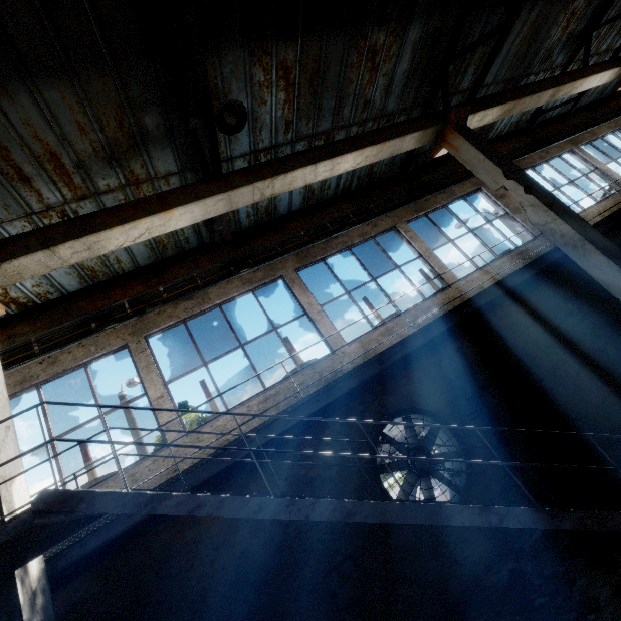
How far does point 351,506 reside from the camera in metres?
2.39

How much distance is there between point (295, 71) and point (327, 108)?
1.30 meters

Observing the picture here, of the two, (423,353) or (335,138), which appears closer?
(423,353)

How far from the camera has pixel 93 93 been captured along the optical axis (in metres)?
5.10

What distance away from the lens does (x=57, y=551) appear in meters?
3.59

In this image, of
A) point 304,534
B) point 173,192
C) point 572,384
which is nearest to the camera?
point 173,192

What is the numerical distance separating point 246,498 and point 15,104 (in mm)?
6306

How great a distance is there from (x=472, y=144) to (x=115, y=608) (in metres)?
11.3

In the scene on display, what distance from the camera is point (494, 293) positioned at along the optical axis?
6196 millimetres

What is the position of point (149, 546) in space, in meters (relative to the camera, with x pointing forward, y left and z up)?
(5.66, 2.85, -4.16)

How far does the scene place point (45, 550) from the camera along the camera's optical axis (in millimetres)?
3010

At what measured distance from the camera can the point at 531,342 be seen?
8598 mm

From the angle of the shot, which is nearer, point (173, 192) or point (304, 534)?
point (173, 192)

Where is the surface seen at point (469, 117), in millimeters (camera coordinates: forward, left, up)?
(8024, -3964, 4813)

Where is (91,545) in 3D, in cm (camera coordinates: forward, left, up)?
(374, 255, -274)

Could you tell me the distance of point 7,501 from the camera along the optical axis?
3367 millimetres

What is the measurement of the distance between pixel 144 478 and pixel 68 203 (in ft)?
18.0

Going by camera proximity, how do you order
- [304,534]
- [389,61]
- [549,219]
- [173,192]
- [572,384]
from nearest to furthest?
[173,192], [304,534], [549,219], [389,61], [572,384]

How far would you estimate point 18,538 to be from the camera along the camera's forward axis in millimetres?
2507

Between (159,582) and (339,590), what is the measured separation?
3.08m

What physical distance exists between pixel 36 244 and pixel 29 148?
174 cm

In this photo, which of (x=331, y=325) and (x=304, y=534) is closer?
(x=304, y=534)

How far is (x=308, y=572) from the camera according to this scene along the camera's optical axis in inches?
226
